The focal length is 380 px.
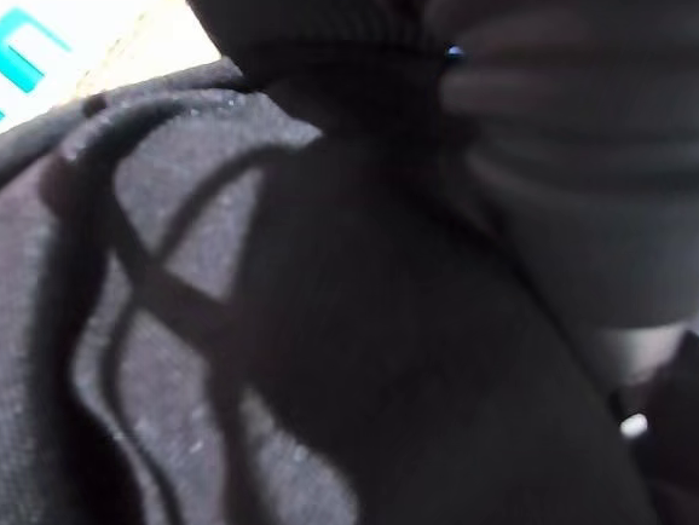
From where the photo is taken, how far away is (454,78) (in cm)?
6.7

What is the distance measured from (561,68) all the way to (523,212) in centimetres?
2.5

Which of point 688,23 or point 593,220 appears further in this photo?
point 593,220

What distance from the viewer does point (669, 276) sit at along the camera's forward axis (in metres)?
0.070

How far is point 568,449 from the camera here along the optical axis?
0.217ft

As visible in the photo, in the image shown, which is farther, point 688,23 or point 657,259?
point 657,259

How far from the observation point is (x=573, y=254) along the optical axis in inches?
2.87

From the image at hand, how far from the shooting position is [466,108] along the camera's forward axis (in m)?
0.069

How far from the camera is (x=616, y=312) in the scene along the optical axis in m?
0.077

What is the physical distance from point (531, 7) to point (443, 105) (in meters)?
0.023

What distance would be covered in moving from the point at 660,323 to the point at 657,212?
1.13 inches

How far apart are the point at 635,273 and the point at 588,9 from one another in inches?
1.86

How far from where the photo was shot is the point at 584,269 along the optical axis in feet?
0.243

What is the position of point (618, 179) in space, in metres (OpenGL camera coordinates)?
(0.044, 0.013, -0.062)

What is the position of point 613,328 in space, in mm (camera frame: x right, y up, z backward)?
(56, -14, -79)

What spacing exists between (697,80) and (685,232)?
0.026 metres

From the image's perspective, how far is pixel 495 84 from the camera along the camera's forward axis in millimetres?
62

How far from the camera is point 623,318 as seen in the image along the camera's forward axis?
0.255ft

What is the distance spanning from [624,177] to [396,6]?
0.164 ft

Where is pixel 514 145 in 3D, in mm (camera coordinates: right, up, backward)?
(29, 21, -67)
